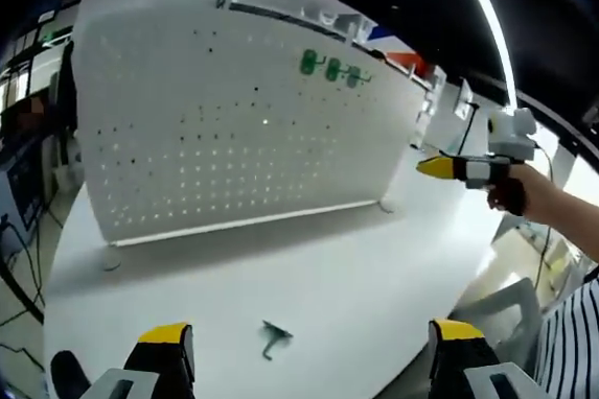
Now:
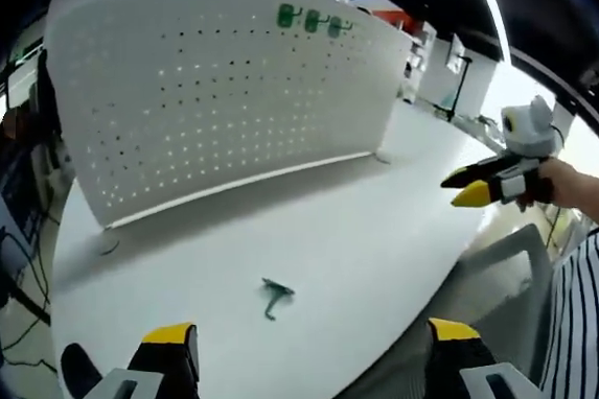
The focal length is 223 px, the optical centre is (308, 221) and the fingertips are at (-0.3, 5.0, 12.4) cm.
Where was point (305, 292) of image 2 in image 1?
[302, 337]
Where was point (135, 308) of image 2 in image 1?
[134, 329]
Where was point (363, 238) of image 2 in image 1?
[361, 287]
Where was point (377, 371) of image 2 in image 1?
out of view
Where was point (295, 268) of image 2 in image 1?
[294, 313]
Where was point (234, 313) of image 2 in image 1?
[233, 350]
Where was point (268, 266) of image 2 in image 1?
[268, 309]
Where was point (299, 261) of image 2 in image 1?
[298, 306]
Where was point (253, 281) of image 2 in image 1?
[253, 322]
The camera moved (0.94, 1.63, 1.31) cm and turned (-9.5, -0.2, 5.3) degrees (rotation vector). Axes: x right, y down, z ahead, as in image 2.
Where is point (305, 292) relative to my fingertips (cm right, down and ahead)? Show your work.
Match in image 1: (302, 337)
Lens distortion: small
With the camera's turn undone = (302, 337) rotated by (9.5, 0.2, -5.3) degrees = (312, 293)
Disparity in x = 312 - 305 = 7 px, too small to triangulate
Depth by eye: about 27.8 cm
Right of the camera: about -0.4 cm
Down from the camera: about 9.3 cm
Offset = (right, down, depth) - fingertips = (-0.4, 9.3, 27.8) - (-0.3, 5.0, 12.4) = (-0.1, 4.3, 15.4) cm
If I closed now, would that point be between the fingertips? no
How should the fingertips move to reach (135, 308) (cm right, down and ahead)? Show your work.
Match in image 1: (134, 329)
Lens distortion: significant, but it mostly cancels in the depth
With the camera's turn undone = (134, 329) rotated by (9.5, 0.2, -5.3) degrees = (155, 300)
Disparity in x = 155 - 135 = 20 px
Pixels from centre = 155 - 308 = -153 px
Depth = (focal length * move right - pixels from centre * move ahead) / disparity = (223 * 0.94 - (-153) * 1.31) / 20 = (209.62 - (-200.43)) / 20 = 410.05 / 20 = 20.5 cm
Right of the camera: about -22.3 cm
Down from the camera: about 11.3 cm
Offset = (right, down, depth) - fingertips = (-22.3, 11.3, 20.5) - (-0.3, 5.0, 12.4) = (-22.0, 6.3, 8.1) cm
If I closed now, would that point be between the fingertips? no
